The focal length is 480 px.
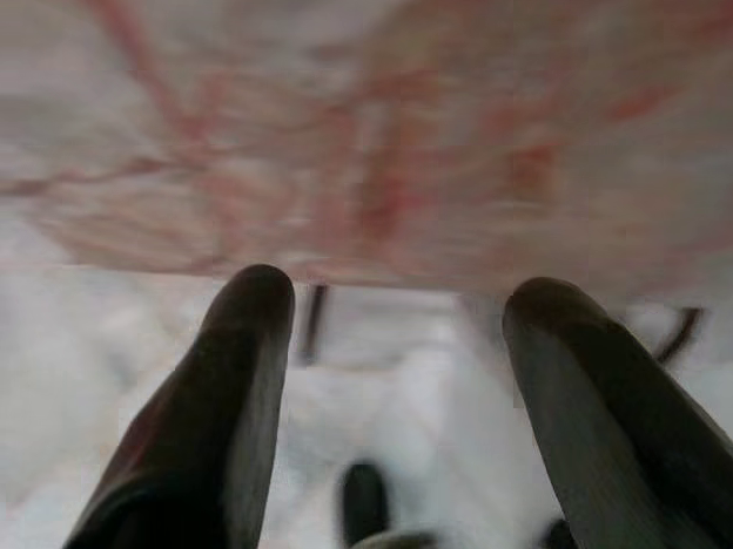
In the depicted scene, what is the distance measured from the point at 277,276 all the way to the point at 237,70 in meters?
0.119

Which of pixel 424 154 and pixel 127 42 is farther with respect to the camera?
pixel 424 154

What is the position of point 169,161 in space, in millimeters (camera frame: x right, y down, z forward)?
(-101, -58, 243)

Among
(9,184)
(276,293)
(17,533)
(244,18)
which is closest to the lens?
(276,293)

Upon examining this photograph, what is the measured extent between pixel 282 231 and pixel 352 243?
1.91 inches

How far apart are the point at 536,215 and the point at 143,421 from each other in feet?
0.854

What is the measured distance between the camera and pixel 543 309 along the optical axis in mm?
88

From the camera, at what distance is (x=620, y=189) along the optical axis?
0.821ft

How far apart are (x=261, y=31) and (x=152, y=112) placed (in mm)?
72

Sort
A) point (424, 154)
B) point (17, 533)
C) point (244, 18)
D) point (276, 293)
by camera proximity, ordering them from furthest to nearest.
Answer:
1. point (17, 533)
2. point (424, 154)
3. point (244, 18)
4. point (276, 293)

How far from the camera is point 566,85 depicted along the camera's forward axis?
0.603ft

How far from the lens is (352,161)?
9.32 inches

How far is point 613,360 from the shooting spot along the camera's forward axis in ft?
0.229

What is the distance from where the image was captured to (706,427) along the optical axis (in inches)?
2.43

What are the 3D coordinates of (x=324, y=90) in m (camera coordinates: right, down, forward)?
(-0.017, -0.074, 0.191)

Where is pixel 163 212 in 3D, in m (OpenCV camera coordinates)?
(-0.127, -0.039, 0.298)

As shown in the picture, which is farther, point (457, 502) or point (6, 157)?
point (457, 502)

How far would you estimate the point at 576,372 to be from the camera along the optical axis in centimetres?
7.2

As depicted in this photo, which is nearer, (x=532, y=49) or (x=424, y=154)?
(x=532, y=49)

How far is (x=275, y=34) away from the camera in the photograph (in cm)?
16.7

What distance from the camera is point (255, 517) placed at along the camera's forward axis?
0.069 m

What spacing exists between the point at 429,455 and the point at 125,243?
460mm

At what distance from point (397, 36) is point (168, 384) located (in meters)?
0.146
